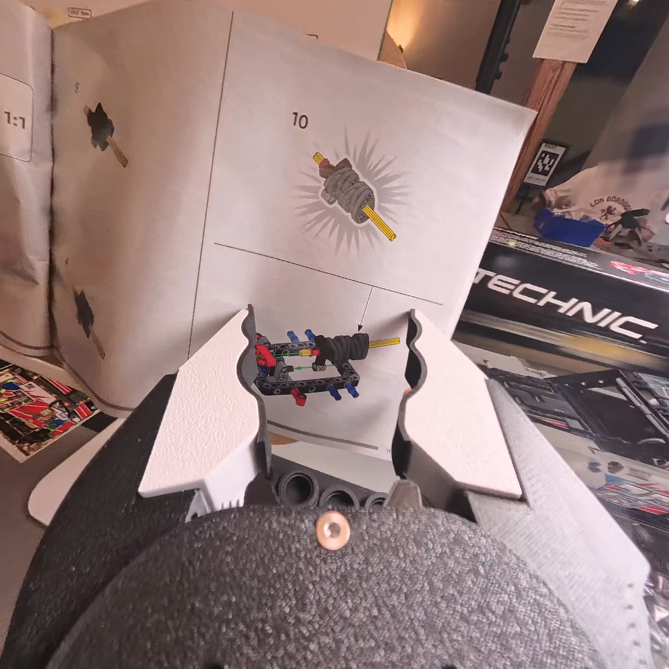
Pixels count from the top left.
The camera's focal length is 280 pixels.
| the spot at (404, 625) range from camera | 4.0 cm |
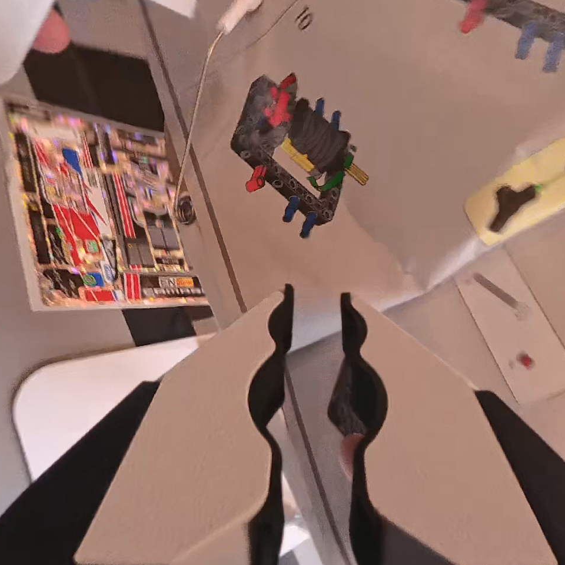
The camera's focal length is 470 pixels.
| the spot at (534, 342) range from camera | 13.7 cm |
